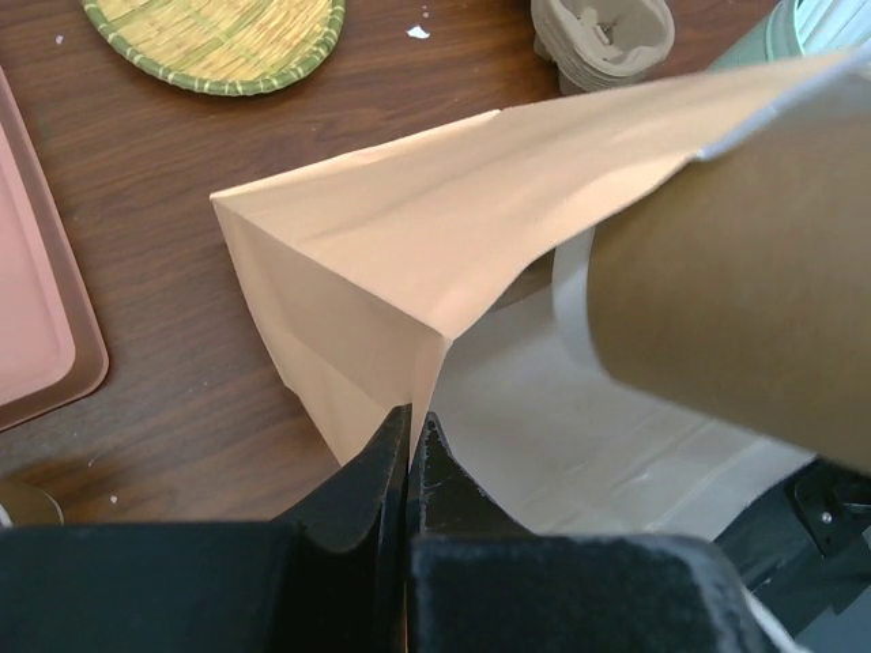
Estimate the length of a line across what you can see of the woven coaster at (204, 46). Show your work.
Physical size ~ 14.3 cm
Opposite edges: (114, 48), (332, 48)
Size in the image = 332 - 114 = 218 px
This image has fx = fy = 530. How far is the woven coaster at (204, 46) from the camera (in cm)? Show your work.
Distance from the camera = focal length * physical size / size in the image = 530 * 14.3 / 218 = 34.8 cm
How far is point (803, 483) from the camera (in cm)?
45.8
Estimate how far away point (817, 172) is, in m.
0.096
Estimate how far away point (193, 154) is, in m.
0.370
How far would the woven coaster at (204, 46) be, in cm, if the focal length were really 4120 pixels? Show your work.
Distance from the camera = focal length * physical size / size in the image = 4120 * 14.3 / 218 = 270.3 cm
